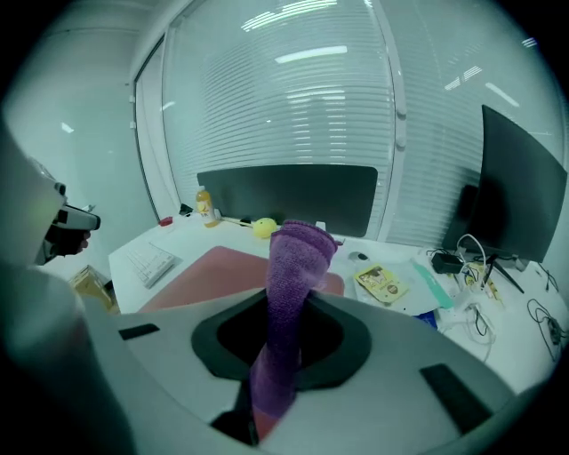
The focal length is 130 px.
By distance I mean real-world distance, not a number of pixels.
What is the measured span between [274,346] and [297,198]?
1.390 ft

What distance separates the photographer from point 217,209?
2.153 ft

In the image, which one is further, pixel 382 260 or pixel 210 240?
pixel 210 240

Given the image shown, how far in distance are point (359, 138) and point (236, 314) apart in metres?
0.473

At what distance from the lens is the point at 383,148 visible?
1.027ft

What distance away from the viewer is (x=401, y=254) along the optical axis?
357mm

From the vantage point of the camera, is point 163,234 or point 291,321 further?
point 163,234

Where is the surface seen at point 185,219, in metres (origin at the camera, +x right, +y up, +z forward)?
(-0.616, 0.039, 0.713)

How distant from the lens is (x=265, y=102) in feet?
1.226

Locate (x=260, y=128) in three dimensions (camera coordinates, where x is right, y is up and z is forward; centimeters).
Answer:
(-9.2, 35.3, 42.4)

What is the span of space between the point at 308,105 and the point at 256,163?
11.01 inches

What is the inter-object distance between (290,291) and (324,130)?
44.8cm

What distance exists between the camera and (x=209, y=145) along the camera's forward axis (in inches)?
21.14

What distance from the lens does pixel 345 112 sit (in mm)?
309

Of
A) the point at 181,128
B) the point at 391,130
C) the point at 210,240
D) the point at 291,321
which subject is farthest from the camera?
the point at 181,128

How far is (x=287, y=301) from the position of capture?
3.28 inches

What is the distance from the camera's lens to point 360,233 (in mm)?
428

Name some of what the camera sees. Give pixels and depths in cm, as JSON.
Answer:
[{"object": "purple cloth", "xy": [292, 293], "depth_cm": 8.5}]
